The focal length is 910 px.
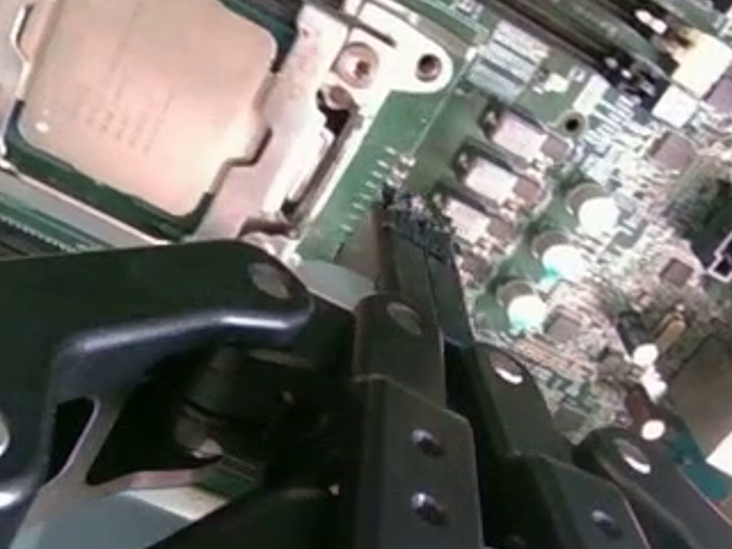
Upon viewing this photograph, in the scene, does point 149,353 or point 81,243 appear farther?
point 81,243

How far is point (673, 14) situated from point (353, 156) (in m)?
0.066

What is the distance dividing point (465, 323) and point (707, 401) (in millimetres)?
90

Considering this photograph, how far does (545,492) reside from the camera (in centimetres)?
9.6

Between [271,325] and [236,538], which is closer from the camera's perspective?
[236,538]

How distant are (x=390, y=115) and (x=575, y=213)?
43mm

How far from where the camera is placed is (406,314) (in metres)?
0.127

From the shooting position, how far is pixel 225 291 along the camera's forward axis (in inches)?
4.26

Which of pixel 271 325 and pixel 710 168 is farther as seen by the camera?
pixel 710 168

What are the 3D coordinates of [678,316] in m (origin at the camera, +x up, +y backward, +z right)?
(-0.010, -0.208, 0.071)

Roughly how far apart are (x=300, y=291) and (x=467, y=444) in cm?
3.3

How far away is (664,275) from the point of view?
0.204 metres

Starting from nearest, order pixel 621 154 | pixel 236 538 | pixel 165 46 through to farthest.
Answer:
pixel 236 538, pixel 165 46, pixel 621 154

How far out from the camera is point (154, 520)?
0.702ft

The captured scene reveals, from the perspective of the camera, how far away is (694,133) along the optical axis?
0.623 feet

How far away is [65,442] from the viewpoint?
0.094 meters

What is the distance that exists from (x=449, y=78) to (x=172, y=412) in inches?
3.98

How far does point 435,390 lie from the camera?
111 mm

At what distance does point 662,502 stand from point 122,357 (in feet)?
0.219

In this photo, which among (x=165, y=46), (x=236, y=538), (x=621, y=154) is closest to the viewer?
(x=236, y=538)

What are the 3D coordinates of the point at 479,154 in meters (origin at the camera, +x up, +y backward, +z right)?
(0.024, -0.186, 0.023)

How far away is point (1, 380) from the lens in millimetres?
77

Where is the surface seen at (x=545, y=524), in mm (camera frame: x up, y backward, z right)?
(-25, -92, 18)
